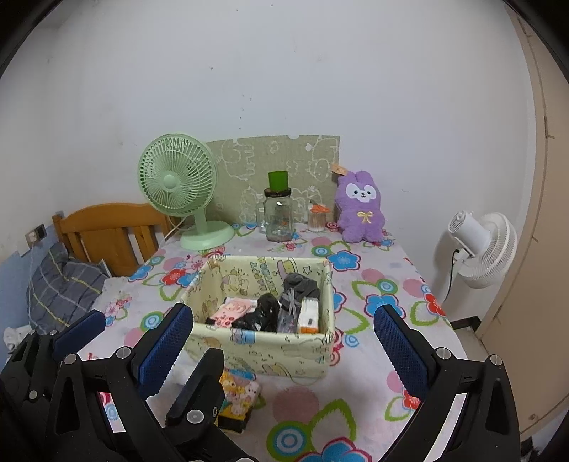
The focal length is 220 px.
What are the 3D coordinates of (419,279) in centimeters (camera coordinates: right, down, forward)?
(30.3, 8.1, 41.5)

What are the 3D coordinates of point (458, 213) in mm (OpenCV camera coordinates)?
(597, -104, 560)

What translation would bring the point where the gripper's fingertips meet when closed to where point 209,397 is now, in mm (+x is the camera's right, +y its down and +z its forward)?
(-33, 30, -55)

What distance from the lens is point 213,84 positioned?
0.523 meters

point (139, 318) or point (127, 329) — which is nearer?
point (127, 329)

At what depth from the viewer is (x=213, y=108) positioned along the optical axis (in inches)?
22.19

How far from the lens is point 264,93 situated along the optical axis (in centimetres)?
54.1

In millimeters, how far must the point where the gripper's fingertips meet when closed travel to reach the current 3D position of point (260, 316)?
163

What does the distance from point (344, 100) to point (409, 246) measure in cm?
56.9

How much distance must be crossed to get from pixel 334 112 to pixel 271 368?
0.653m

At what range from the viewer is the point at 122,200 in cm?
71.3

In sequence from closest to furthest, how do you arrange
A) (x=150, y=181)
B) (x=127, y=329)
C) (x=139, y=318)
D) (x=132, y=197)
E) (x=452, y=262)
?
1. (x=127, y=329)
2. (x=139, y=318)
3. (x=150, y=181)
4. (x=452, y=262)
5. (x=132, y=197)

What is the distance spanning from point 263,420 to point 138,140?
0.873 meters

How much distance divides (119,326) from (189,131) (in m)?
0.599

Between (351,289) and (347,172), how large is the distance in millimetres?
376

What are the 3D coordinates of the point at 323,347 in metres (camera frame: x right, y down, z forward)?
(0.042, 0.109, 0.210)

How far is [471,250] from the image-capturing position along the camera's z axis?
538mm

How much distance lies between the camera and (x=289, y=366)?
9.24 inches

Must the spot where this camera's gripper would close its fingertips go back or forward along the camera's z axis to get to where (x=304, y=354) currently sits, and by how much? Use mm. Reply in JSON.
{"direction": "forward", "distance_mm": 91}

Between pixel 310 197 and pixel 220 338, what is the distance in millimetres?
556

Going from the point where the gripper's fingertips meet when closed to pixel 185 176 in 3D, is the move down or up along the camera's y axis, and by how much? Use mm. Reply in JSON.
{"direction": "up", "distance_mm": 189}

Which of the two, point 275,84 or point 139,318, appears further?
point 275,84

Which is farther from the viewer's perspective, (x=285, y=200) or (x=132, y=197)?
(x=132, y=197)

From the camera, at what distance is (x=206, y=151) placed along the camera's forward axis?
0.445m

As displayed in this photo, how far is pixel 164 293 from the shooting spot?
0.415 metres

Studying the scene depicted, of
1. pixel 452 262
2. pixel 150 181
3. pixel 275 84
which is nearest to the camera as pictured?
pixel 150 181

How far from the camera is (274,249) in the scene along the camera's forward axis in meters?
0.568
